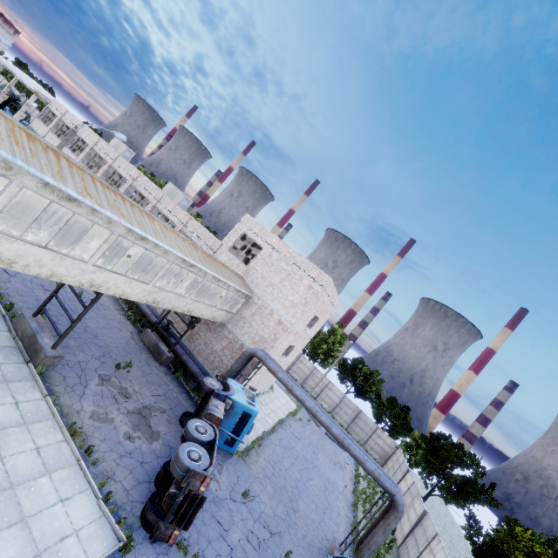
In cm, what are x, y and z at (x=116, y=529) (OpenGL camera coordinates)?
(-523, -806, -897)

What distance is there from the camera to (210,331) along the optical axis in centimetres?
2241

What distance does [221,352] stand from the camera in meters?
21.7

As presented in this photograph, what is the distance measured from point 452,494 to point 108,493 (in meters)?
32.4

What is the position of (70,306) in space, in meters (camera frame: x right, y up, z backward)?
(-13.05, -1.72, -17.44)

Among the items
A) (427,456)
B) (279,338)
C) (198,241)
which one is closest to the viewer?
(279,338)

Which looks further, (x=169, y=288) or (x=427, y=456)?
(x=427, y=456)

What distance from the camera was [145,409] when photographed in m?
14.6

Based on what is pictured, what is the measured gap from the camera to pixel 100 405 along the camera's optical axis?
41.8 ft

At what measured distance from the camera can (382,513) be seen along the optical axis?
15.4 m

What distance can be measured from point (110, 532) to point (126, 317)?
49.2 feet

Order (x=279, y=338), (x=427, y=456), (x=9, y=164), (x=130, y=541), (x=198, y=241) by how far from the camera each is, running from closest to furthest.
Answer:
(x=9, y=164)
(x=130, y=541)
(x=279, y=338)
(x=198, y=241)
(x=427, y=456)

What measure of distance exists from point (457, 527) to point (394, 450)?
15.8 m

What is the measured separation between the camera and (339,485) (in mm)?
23797

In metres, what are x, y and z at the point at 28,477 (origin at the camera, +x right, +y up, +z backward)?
(-7.67, -6.07, -8.54)

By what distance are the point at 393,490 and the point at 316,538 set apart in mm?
5425

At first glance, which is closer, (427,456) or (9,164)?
(9,164)

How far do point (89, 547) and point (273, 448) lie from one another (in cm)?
1451

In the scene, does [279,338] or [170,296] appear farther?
[279,338]

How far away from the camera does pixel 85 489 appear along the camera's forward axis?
9.41 meters

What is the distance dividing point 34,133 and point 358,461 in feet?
65.4

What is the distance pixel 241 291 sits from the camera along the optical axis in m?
20.4

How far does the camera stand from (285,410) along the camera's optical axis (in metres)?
29.6
